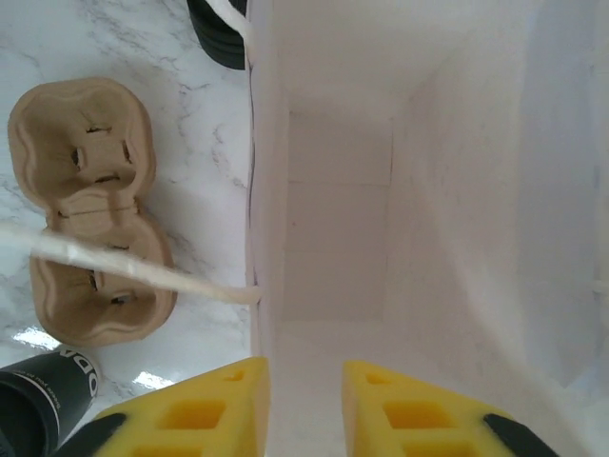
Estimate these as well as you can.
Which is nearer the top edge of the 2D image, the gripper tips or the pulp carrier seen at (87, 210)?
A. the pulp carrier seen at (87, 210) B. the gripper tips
A. the pulp carrier seen at (87, 210)
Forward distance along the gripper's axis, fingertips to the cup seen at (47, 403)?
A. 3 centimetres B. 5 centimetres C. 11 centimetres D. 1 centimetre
C. 11 centimetres
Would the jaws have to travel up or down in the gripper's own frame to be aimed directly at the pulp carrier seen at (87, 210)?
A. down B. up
A. down
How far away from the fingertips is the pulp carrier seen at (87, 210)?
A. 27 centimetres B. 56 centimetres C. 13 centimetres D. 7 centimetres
A. 27 centimetres
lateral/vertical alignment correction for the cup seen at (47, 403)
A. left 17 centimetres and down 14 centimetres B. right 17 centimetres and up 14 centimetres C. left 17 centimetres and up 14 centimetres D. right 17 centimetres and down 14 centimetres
A. left 17 centimetres and down 14 centimetres
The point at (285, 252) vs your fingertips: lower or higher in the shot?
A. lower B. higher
B. higher
